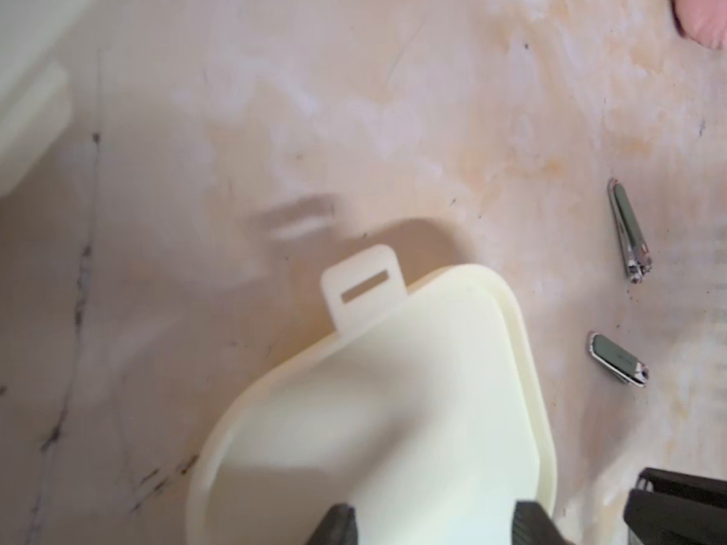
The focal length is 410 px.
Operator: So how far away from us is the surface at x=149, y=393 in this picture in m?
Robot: 0.091 m
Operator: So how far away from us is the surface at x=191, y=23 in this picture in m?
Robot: 0.097 m
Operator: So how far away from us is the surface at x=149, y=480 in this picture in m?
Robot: 0.091 m
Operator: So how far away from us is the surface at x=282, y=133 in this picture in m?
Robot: 0.107 m
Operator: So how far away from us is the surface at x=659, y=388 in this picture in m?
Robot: 0.239 m
